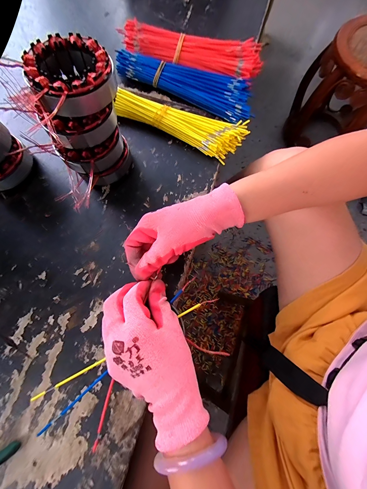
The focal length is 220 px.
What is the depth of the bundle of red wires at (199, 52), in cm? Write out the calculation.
Edge pixels: (123, 39), (262, 61)
True size ≈ 26.4 cm
Size in the image = √((262 − 123)² + (61 − 39)²) = 141 px
Depth = focal length × true size / size in the image = 220 × 26.4 / 141 = 41.2 cm
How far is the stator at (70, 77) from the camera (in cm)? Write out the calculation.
Edge pixels: (24, 75), (115, 75)
True size ≈ 9.6 cm
Size in the image = 115 − 24 = 91 px
Depth = focal length × true size / size in the image = 220 × 9.6 / 91 = 23.2 cm
